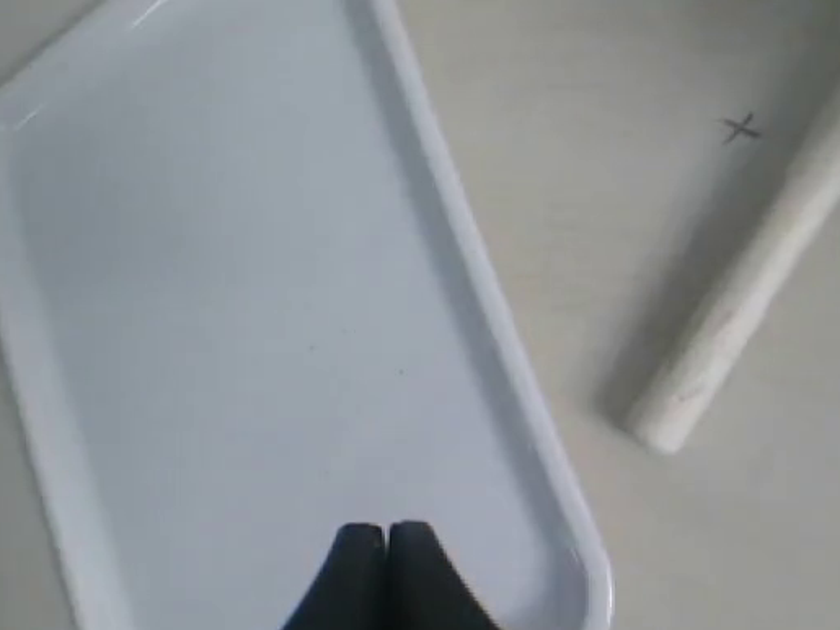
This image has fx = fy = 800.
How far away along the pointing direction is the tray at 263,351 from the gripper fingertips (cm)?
15.2cm

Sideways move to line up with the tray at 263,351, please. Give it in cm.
3.9cm to the left

